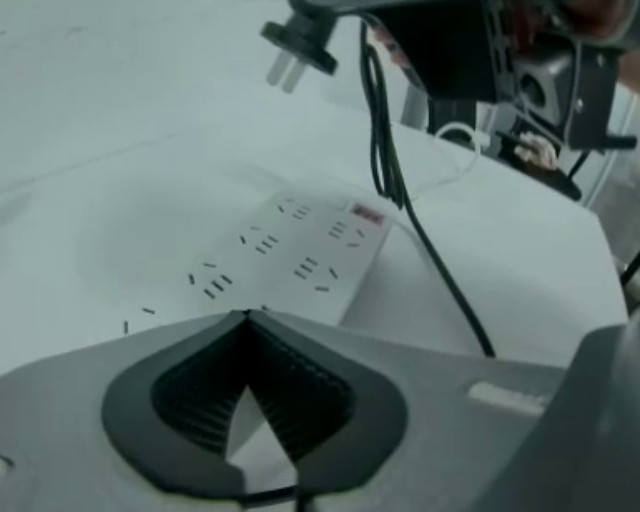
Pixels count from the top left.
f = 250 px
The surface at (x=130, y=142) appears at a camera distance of 25 cm.
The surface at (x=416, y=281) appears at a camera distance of 19 cm.
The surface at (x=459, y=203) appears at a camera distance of 28 cm.
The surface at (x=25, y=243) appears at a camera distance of 12 cm.
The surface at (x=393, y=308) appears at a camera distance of 17 cm.
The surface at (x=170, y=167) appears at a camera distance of 23 cm.
